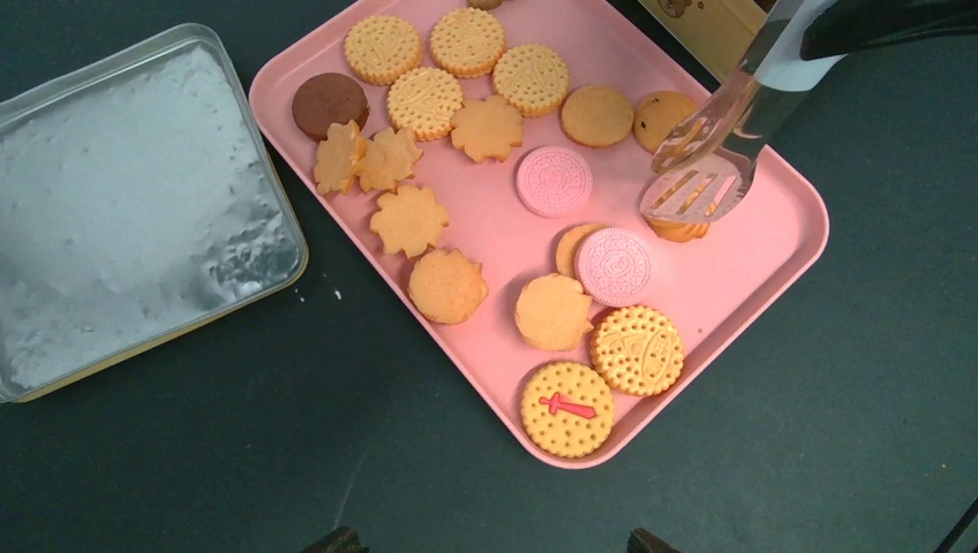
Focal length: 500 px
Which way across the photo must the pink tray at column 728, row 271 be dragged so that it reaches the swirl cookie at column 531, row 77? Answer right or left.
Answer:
Left.
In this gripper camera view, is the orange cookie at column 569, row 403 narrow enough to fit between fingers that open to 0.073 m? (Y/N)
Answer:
Y.
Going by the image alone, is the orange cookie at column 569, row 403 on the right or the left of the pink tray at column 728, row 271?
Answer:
Left.
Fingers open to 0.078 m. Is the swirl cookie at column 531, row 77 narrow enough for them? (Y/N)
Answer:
Y.
